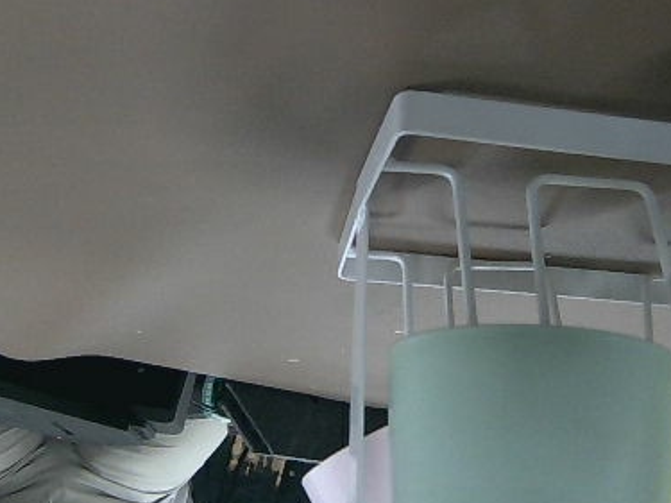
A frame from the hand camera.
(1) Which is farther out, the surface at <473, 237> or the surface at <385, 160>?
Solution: surface at <473, 237>
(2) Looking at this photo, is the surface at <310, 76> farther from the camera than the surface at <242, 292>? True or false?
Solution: False
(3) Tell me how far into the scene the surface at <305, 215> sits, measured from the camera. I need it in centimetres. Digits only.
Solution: 33.1
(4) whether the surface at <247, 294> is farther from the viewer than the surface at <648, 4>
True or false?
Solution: True
